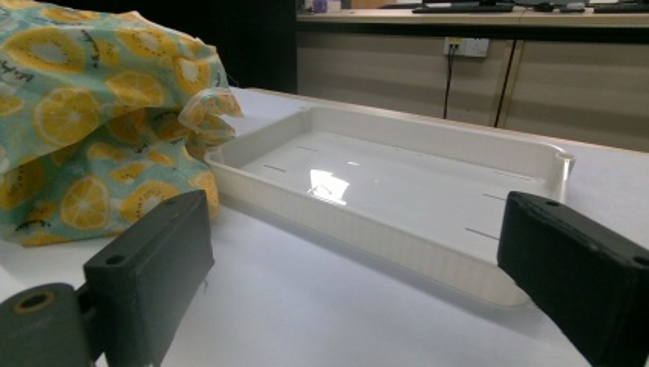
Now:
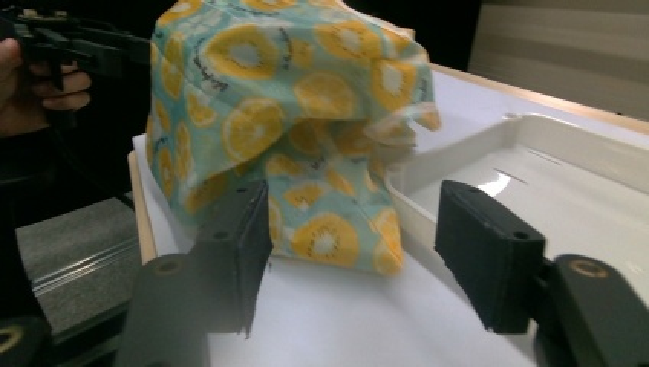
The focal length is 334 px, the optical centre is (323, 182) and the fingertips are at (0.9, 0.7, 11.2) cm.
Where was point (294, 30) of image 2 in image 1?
[96, 32]
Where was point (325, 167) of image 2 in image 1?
[147, 151]
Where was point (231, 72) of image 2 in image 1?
[36, 66]
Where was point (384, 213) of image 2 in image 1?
[201, 174]
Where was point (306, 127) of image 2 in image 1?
[126, 122]
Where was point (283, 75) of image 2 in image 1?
[93, 72]
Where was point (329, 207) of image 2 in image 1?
[153, 176]
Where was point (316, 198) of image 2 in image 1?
[140, 171]
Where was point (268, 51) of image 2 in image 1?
[74, 50]
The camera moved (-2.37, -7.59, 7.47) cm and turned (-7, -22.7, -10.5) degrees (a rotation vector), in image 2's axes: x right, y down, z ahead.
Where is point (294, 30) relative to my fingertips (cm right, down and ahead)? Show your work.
Match in image 1: (96, 32)
Lens distortion: small
With the camera's turn undone = (96, 32) rotated by (7, 22.7, 10.5) degrees = (276, -18)
Disparity in y = -18 - 30 = -48 px
Pixels from centre = -18 - 182 = -200 px
Depth = (focal length * move down - pixels from centre * move ahead) / disparity = (334 * (-7.59) - (-200) * 7.47) / (-48) = (-2535.06 - (-1494)) / (-48) = -1041.06 / (-48) = 21.7 cm
Right of the camera: about -2.0 cm
Down from the camera: about -10.0 cm
From the fingertips = (right, down, depth) - fingertips = (-2.0, -10.0, 21.7) - (0.9, 0.7, 11.2) = (-2.9, -10.7, 10.5) cm
Between the fingers? no
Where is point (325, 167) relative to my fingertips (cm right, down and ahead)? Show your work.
Match in image 1: (147, 151)
Lens distortion: small
With the camera's turn undone = (147, 151) rotated by (7, 22.7, 10.5) degrees = (302, 97)
Disparity in y = 97 - 167 = -70 px
Pixels from centre = 97 - 182 = -85 px
Depth = (focal length * move down - pixels from centre * move ahead) / disparity = (334 * (-7.59) - (-85) * 7.47) / (-70) = (-2535.06 - (-634.95)) / (-70) = -1900.11 / (-70) = 27.1 cm
Right of the camera = (x - centre x) * depth / focal length = (325 - 323) * 27.1 / 334 = 0.2 cm
Down from the camera = (y - centre y) * depth / focal length = (167 - 182) * 27.1 / 334 = -1.2 cm
From the fingertips = (right, down, depth) - fingertips = (0.2, -1.2, 27.1) - (0.9, 0.7, 11.2) = (-0.7, -1.9, 15.9) cm
Between the fingers? no
